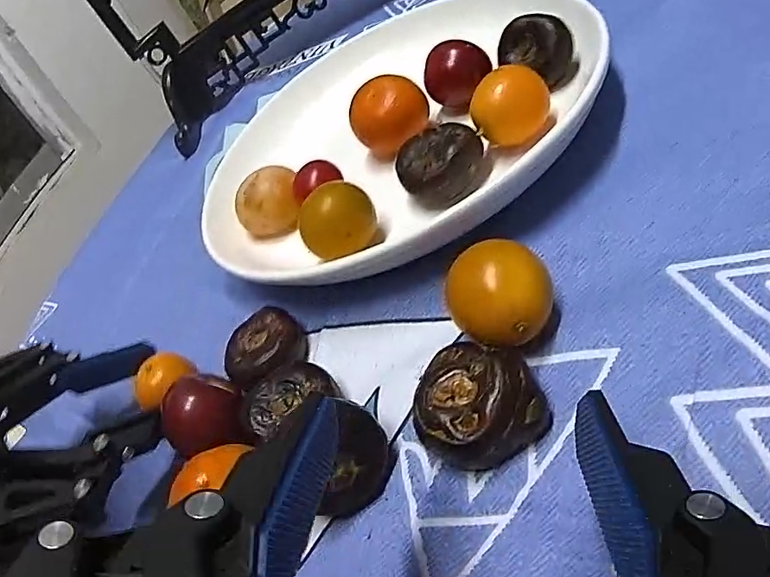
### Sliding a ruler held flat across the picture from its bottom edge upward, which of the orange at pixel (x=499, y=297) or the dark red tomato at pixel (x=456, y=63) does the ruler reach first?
The orange.

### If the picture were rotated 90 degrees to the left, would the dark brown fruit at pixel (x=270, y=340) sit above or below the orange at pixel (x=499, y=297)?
Below.

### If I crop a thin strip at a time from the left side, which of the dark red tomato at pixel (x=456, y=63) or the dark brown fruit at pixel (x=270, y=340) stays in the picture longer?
The dark red tomato.

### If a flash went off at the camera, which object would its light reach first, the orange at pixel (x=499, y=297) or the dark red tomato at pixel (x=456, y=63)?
The orange.

